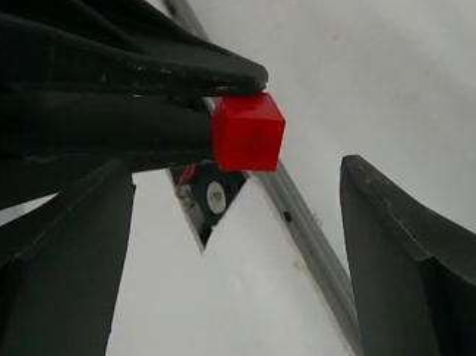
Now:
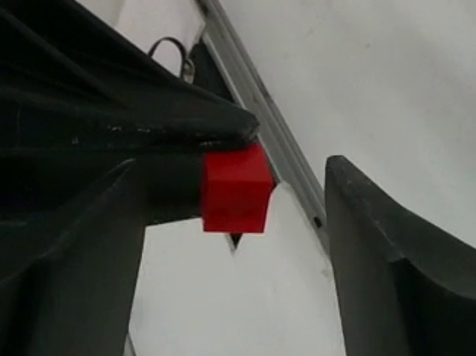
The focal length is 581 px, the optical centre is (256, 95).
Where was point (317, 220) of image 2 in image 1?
[287, 214]
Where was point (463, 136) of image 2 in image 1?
[430, 119]
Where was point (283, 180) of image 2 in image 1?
[252, 175]
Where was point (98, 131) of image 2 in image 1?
moved
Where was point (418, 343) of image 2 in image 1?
on the gripper
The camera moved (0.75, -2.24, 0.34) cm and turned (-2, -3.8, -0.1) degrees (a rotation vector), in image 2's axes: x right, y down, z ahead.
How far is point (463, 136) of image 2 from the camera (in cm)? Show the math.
Same point in image 1: (430, 119)
Lens distortion: small
Without the rotation = (430, 119) rotated by (2, 3.8, 0.1) degrees = (473, 99)
Disparity in y = 99 − 136 = -37 px
Pixels from centre = 99 − 95 = 4 px
Depth = (focal length × move down − pixels from centre × move ahead) ÷ disparity = (581 × (-2.24) − 4 × 0.34) ÷ (-37) = (-1301.44 − 1.36) ÷ (-37) = -1302.8 ÷ (-37) = 35.2 cm
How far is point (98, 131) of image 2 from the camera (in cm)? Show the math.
Same point in image 1: it moved, so can't triangulate
Estimated depth ≈ 14.0 cm
